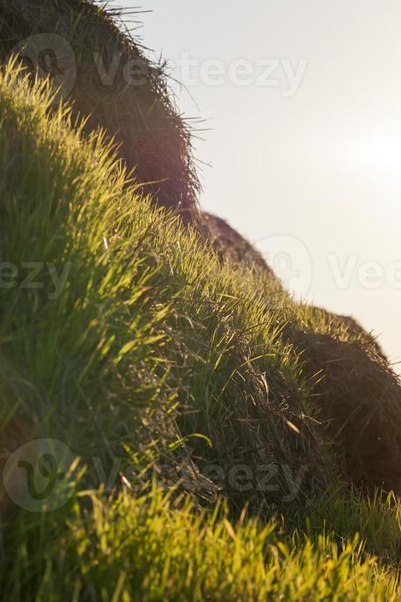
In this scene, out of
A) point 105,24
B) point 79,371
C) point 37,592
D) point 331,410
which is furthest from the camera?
point 105,24

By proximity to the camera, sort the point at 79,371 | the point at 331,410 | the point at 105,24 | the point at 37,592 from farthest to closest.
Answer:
the point at 105,24, the point at 331,410, the point at 79,371, the point at 37,592

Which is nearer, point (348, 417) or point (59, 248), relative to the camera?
point (59, 248)

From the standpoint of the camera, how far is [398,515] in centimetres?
471

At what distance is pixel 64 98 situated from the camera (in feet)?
21.9

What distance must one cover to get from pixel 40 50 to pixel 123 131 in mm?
1040

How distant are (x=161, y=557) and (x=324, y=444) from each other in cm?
329

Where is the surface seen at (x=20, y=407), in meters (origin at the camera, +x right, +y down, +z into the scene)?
(-0.58, 0.34, 2.44)

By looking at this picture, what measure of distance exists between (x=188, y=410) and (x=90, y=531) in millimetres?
1574

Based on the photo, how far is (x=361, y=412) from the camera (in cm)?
641

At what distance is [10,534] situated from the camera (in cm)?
216

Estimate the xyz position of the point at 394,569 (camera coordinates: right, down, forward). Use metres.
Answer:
(0.88, 1.22, 3.47)

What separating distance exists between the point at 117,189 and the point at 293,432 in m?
1.90

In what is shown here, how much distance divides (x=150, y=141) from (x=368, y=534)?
442cm

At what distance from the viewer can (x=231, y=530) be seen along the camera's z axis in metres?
2.43

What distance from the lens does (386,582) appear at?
2.89 meters

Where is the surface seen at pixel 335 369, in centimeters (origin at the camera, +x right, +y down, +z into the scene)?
(114, 57, 641)

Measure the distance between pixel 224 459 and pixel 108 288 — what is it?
4.09 feet

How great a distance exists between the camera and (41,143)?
3346 millimetres

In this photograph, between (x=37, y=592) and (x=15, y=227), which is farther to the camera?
(x=15, y=227)

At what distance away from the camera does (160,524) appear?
229cm

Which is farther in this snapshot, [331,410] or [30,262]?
[331,410]

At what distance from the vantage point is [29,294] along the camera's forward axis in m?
2.71
